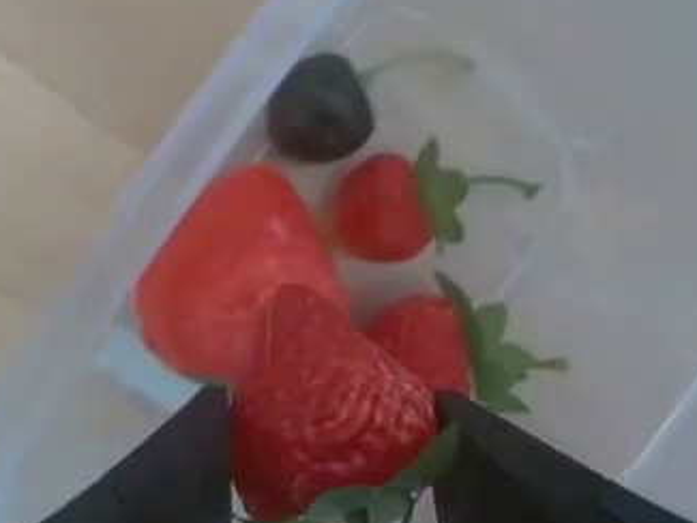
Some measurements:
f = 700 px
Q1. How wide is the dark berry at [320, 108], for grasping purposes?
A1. Approximately 0.025 m.

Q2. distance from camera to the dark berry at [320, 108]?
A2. Approximately 0.160 m.

